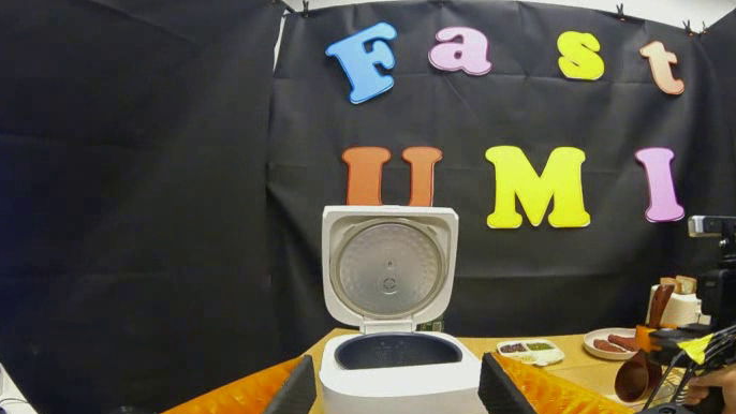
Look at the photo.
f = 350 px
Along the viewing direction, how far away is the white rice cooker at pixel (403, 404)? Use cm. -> 30.8 cm.
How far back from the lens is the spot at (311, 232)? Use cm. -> 112.1 cm.
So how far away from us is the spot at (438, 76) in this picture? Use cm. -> 112.3 cm.
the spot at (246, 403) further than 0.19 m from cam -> No.
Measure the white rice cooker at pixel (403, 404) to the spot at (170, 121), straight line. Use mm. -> 923 mm.
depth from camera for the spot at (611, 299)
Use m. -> 0.900 m.
